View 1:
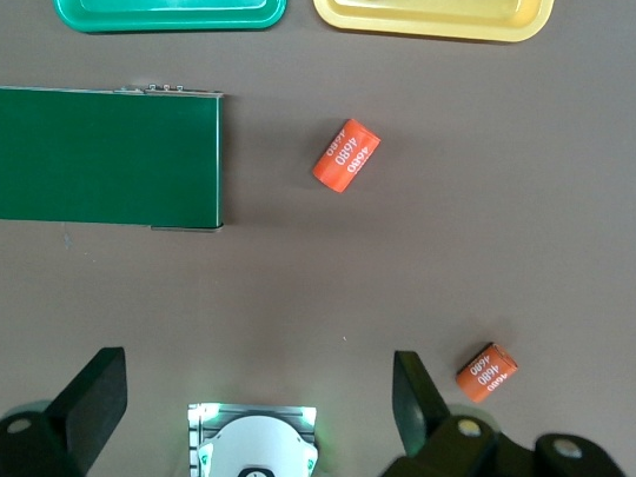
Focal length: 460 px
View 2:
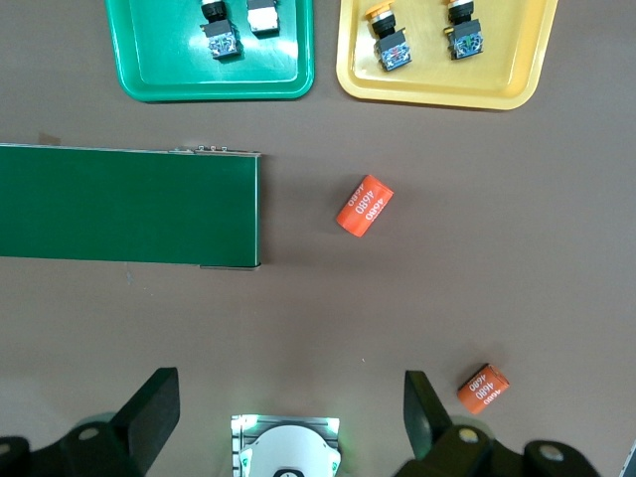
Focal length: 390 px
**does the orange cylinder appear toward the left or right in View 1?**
right

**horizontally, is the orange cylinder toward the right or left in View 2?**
right

